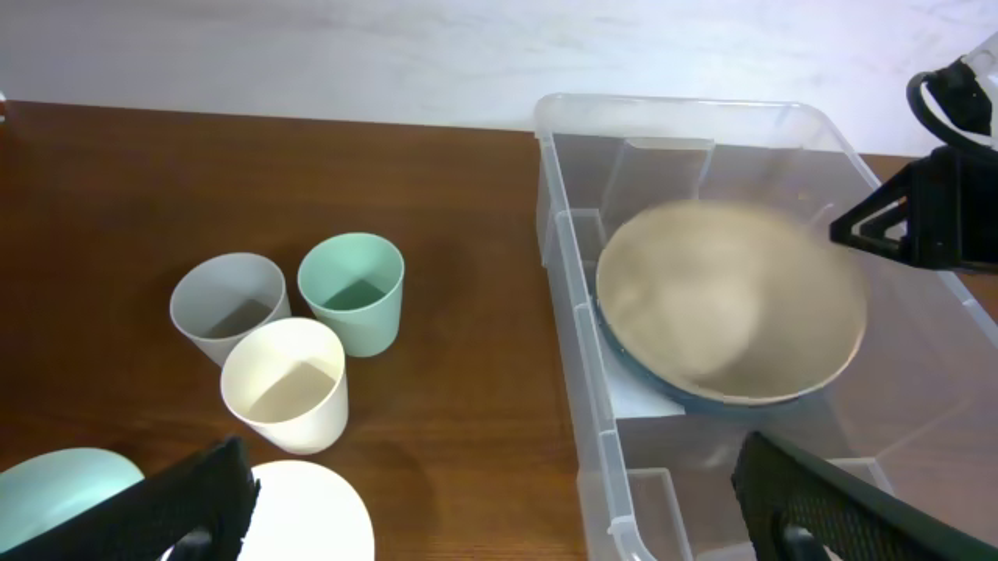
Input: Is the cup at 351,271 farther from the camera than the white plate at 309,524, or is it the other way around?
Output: the cup
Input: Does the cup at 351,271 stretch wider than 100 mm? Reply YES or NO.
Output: NO
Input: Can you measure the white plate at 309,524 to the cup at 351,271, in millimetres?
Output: 190 mm
